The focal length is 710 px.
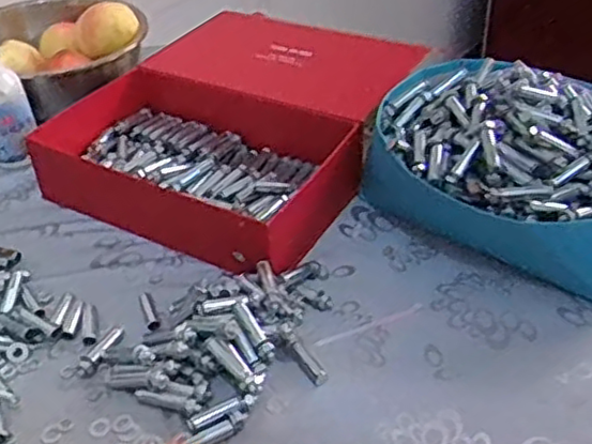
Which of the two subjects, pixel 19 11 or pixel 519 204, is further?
pixel 19 11

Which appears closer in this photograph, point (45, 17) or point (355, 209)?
point (355, 209)

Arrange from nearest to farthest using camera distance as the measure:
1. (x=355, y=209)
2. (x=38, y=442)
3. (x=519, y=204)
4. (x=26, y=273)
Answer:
(x=38, y=442), (x=519, y=204), (x=26, y=273), (x=355, y=209)

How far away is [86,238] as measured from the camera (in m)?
0.723

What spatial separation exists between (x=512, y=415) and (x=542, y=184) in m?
0.194

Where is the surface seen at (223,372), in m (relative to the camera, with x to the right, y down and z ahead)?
(-0.057, 0.118, 0.557)

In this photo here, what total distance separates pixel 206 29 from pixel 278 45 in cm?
15.4

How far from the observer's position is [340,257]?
0.683 metres

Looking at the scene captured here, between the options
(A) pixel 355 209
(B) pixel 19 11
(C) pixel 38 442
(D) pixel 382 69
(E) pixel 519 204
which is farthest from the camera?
(B) pixel 19 11

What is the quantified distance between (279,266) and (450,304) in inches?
6.08

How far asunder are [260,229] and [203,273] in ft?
0.295

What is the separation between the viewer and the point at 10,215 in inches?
29.85

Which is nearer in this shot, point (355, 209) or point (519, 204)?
point (519, 204)

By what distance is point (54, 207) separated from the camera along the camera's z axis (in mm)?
765

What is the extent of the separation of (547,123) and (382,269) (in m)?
0.198

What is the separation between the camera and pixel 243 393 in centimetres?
54.5

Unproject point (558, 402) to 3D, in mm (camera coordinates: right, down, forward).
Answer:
(201, 139, 541)

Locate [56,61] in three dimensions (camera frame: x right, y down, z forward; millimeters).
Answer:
(-291, -195, 875)

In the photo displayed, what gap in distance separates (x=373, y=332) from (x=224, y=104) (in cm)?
33.6

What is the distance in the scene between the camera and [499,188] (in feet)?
1.961

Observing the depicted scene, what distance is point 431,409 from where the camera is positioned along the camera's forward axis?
21.23 inches

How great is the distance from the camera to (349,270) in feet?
2.203

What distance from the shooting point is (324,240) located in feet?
2.274
